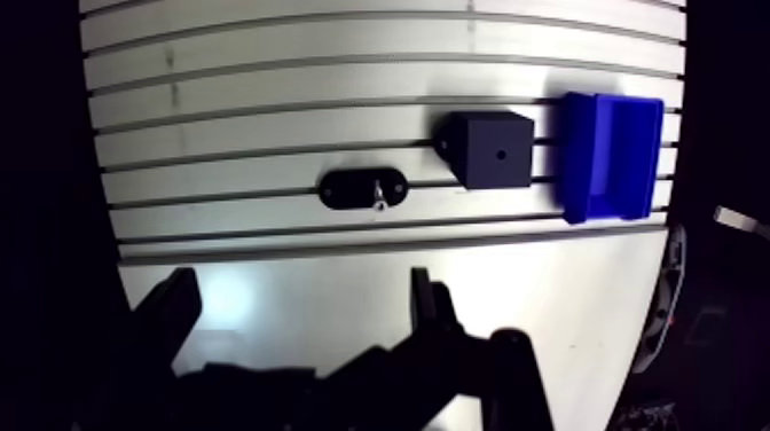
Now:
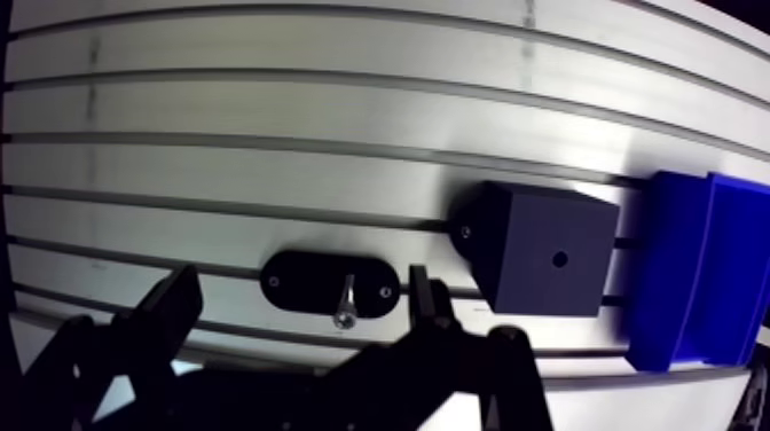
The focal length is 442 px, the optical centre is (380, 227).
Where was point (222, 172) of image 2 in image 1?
[283, 128]
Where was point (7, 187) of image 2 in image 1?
[101, 168]
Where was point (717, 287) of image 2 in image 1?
[625, 166]
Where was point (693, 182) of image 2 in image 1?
[587, 100]
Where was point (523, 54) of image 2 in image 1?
[468, 29]
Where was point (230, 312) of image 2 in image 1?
[298, 218]
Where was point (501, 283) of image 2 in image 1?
[468, 174]
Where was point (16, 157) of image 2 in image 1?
[109, 144]
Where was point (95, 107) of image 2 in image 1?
[178, 97]
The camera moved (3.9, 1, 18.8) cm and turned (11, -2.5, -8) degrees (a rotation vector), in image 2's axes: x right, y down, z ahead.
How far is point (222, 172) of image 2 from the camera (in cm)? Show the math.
In image 1: (283, 128)
Lens distortion: too large to triangulate
Depth ≈ 30.8 cm
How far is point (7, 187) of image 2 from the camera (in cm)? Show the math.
In image 1: (101, 168)
Lens distortion: too large to triangulate
Depth ≈ 31.5 cm
